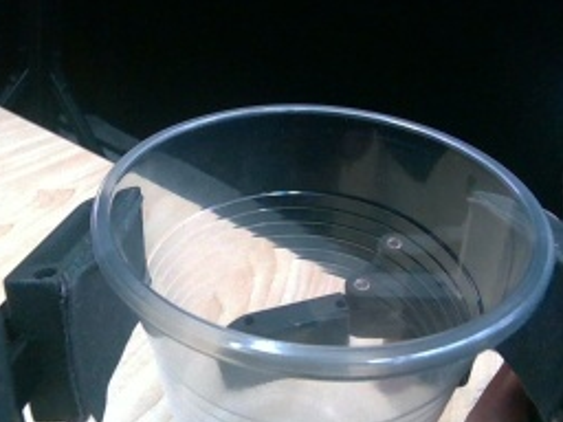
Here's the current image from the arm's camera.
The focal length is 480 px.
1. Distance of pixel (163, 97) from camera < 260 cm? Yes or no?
Yes.
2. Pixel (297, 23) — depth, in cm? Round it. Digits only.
90
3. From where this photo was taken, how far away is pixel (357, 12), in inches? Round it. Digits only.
33
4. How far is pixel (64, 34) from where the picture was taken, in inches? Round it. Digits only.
48
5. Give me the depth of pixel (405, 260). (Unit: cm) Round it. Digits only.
13
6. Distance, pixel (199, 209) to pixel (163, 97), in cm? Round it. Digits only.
106
